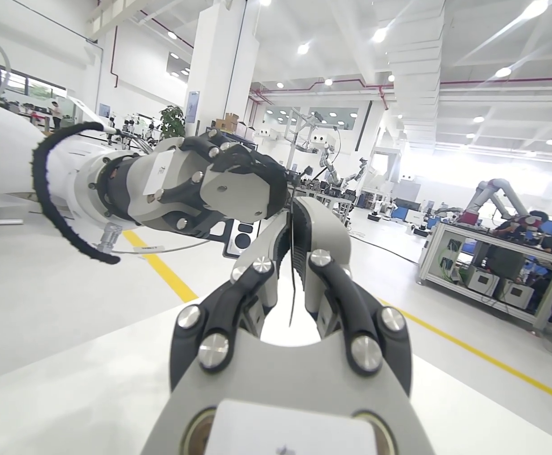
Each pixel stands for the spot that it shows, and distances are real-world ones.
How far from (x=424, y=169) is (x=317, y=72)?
453.3 centimetres

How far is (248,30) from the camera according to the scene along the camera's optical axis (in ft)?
13.811

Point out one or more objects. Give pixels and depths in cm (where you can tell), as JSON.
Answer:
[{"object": "zip tie", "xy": [292, 257]}, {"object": "white label", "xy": [160, 168], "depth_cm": 15.3}]

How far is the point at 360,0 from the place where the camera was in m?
3.328

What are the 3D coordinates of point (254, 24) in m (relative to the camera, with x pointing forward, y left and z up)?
(4.215, 0.474, 4.642)

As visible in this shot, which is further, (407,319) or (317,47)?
(317,47)

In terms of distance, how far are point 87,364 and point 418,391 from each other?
559 millimetres

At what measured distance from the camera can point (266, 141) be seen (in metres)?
6.596

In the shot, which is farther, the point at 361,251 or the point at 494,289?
the point at 361,251

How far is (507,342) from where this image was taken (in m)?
1.840

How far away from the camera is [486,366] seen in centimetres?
150.2

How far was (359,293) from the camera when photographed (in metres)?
0.075

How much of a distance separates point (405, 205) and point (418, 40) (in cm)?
426.2

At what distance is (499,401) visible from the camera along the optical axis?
4.037 feet

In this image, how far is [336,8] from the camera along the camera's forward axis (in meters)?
3.508

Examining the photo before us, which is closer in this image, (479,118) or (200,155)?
(200,155)

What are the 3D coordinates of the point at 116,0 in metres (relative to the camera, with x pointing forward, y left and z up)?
(4.660, 3.853, 5.531)

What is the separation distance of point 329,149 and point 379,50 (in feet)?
8.616
